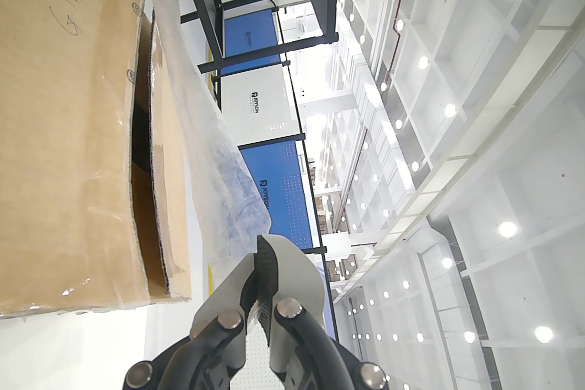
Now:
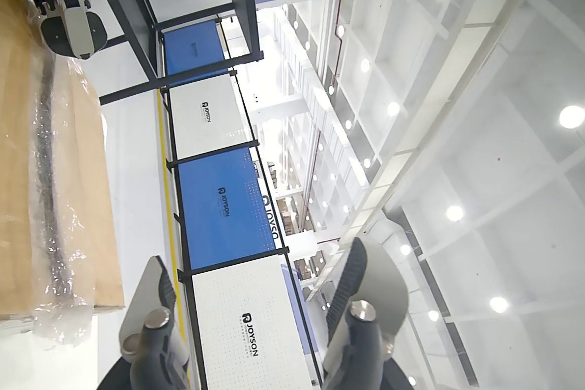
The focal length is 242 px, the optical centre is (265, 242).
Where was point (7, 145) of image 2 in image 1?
[100, 83]
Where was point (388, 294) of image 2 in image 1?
moved
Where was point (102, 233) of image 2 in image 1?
[180, 210]
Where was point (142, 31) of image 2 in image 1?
[210, 9]
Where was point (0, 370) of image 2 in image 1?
[52, 350]
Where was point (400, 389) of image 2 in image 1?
on the gripper
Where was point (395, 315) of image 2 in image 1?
moved
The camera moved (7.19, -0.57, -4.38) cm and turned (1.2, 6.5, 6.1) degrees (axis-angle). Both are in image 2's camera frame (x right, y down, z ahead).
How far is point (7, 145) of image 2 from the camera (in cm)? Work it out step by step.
In image 1: (100, 83)
Lens distortion: too large to triangulate
Estimated depth ≈ 16.7 cm
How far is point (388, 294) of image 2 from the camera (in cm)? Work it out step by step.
In image 1: it moved, so can't triangulate
Estimated depth ≈ 8.5 cm
